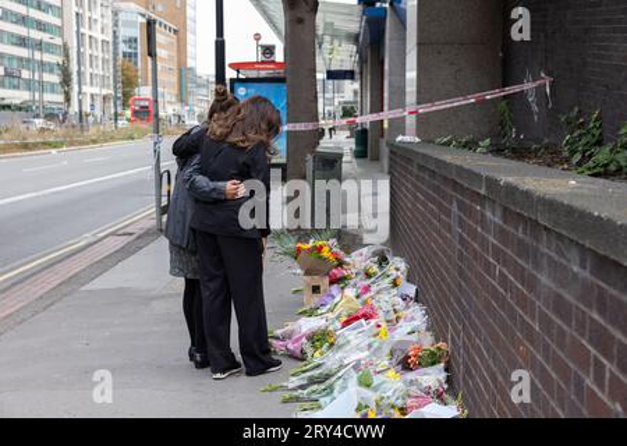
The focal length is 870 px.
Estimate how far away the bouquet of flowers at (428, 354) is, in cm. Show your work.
Opposite edges: (401, 360), (448, 350)
True size ≈ 28.3 cm
Size in pixels = √((448 − 401)² + (360 − 350)²) = 48 px
Depth = focal length × true size / size in pixels = 870 × 28.3 / 48 = 512.9 cm
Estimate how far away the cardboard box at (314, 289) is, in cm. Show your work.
Opposite edges: (310, 275), (310, 306)
True size ≈ 26.2 cm
Size in pixels = 306 − 275 = 31 px
Depth = focal length × true size / size in pixels = 870 × 26.2 / 31 = 735.3 cm
